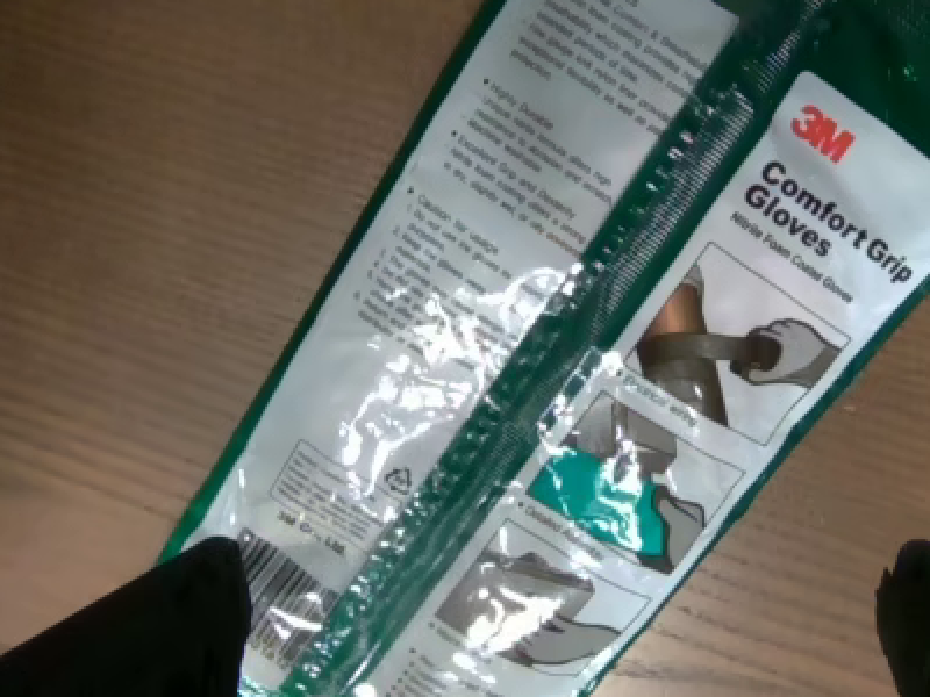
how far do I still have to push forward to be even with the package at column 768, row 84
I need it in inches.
The approach depth from the fingertips to the package at column 768, row 84 is about 5 in.
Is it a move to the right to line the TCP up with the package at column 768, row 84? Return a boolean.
True
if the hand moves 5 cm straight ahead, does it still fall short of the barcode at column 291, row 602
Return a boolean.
True
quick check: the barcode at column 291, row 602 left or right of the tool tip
Horizontally, the barcode at column 291, row 602 is offset from the gripper to the left.
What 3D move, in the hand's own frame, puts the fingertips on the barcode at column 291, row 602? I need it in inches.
Using the gripper's own axes, the move from the fingertips to the barcode at column 291, row 602 is 3 in left, 4 in down and 4 in forward.
